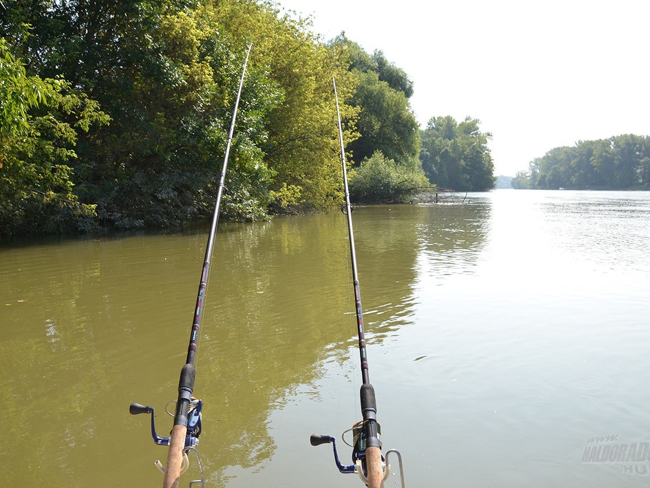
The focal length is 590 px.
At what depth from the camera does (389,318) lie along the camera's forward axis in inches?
315

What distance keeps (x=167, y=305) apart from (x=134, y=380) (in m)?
3.05

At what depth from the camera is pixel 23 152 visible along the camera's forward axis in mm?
14879

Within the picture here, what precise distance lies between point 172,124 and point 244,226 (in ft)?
17.0

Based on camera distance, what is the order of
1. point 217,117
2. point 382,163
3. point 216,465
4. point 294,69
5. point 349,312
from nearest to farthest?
point 216,465 < point 349,312 < point 217,117 < point 294,69 < point 382,163

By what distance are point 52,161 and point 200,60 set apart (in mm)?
6034

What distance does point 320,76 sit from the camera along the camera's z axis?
30.6m

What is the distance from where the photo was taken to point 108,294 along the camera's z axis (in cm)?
950

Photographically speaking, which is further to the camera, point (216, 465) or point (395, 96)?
point (395, 96)

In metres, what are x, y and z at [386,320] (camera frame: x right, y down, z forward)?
(0.83, 1.02, 7.91)

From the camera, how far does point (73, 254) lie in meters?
14.6

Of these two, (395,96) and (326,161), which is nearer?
(326,161)

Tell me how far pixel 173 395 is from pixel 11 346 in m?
2.58

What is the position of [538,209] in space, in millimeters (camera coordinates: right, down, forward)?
(14946, -2437, 40929)

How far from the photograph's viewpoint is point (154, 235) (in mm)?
19371

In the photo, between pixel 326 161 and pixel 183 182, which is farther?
pixel 326 161

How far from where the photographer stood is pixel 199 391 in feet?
17.5

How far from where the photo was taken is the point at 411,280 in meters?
10.8

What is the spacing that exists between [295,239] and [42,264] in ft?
24.7

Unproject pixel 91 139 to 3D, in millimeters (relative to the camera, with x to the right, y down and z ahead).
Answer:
(-7758, -3462, 19811)

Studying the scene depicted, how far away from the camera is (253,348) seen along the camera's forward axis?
662 centimetres

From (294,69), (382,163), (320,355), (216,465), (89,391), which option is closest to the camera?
(216,465)

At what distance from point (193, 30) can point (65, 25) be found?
3.84 m
